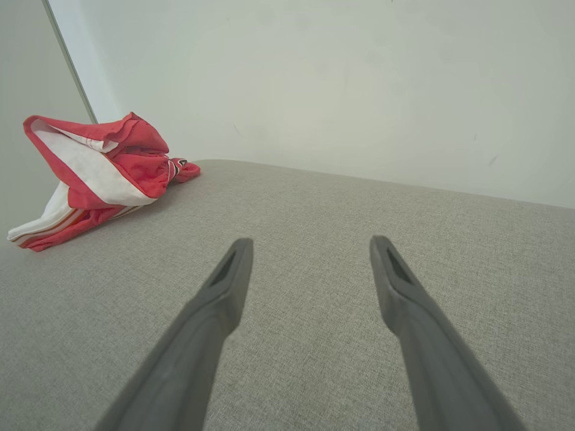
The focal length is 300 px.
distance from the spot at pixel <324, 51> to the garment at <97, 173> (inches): 17
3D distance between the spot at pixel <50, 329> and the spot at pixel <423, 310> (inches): 13
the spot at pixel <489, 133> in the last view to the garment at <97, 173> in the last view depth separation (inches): 3
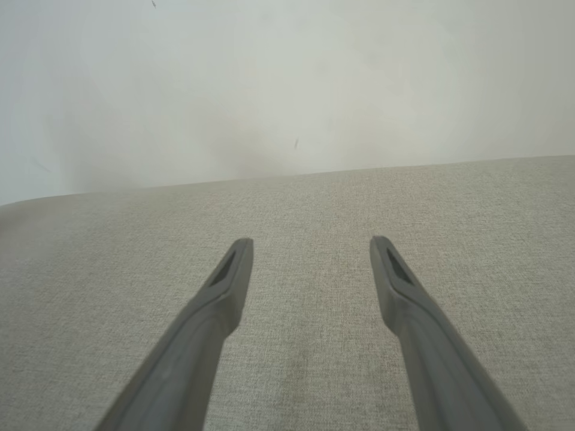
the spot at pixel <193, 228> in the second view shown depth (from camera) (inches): 12
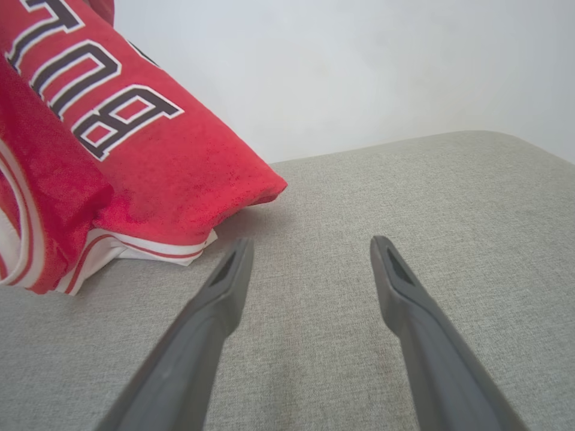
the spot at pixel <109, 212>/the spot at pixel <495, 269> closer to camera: spot at pixel <495, 269>
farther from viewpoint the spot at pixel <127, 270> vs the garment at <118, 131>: spot at pixel <127, 270>
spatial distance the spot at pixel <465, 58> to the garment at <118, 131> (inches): 22
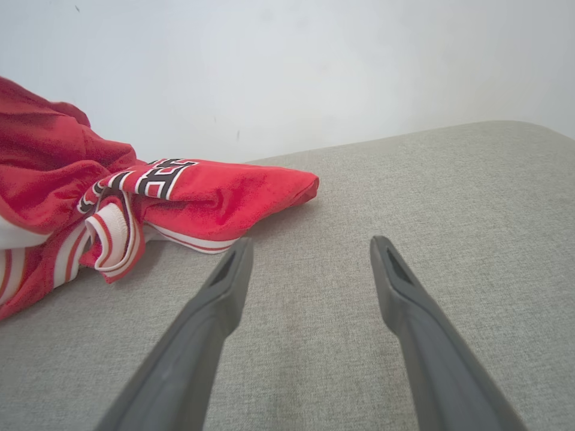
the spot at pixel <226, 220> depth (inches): 9
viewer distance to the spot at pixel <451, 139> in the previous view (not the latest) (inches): 15
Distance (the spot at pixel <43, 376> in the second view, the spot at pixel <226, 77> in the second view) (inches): 19
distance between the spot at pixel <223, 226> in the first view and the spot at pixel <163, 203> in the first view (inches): 6
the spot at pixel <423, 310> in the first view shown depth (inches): 3
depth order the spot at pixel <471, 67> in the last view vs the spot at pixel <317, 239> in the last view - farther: spot at pixel <471, 67> in the last view
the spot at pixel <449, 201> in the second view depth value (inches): 11
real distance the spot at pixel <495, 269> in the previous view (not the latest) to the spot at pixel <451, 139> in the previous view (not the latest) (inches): 11
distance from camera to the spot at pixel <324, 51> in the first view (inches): 23
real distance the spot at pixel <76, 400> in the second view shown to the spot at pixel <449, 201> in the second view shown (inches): 13
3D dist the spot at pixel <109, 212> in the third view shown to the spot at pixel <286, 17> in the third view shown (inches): 17
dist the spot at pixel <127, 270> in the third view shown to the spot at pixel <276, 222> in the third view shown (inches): 5
